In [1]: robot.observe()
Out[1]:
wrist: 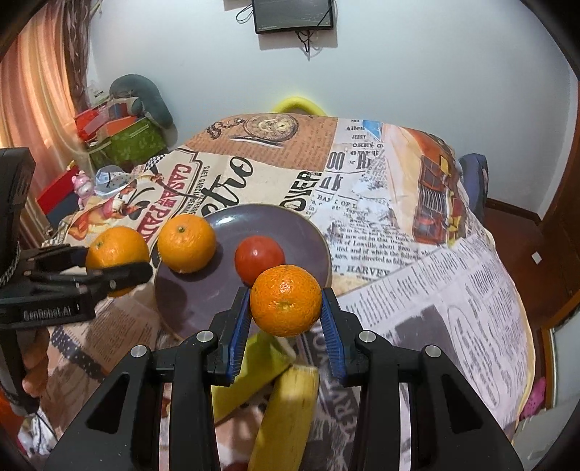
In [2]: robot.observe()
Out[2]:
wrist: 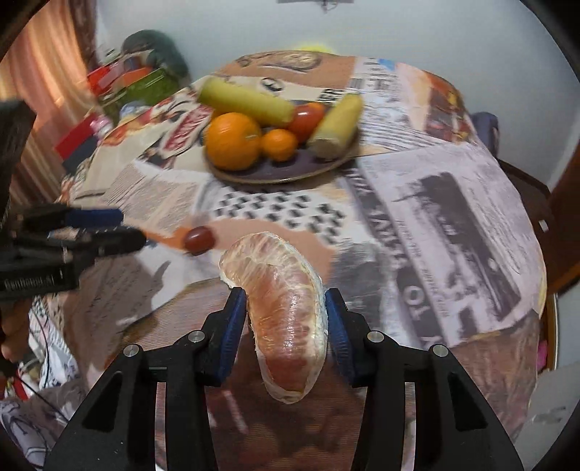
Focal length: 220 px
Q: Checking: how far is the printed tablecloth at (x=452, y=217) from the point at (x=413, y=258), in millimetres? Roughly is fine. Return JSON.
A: {"estimate_mm": 74}
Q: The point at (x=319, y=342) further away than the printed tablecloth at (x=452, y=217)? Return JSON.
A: {"estimate": false}
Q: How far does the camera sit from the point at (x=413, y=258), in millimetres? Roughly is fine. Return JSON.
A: {"estimate_mm": 160}
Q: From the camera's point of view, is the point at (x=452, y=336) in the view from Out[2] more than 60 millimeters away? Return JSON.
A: {"estimate": true}
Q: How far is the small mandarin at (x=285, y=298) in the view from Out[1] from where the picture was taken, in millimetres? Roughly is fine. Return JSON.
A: {"estimate_mm": 98}
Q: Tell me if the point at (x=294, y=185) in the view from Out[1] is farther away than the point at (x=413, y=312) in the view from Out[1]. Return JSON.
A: {"estimate": true}
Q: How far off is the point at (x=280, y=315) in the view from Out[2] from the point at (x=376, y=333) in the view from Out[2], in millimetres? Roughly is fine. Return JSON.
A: {"estimate_mm": 47}
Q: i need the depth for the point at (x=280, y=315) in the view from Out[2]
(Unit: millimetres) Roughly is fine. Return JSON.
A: {"estimate_mm": 104}
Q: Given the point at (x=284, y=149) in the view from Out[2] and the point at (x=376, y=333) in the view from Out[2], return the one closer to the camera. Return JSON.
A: {"estimate": "point at (x=376, y=333) in the view from Out[2]"}
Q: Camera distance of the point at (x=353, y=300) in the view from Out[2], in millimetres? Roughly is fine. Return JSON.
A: {"estimate_mm": 148}
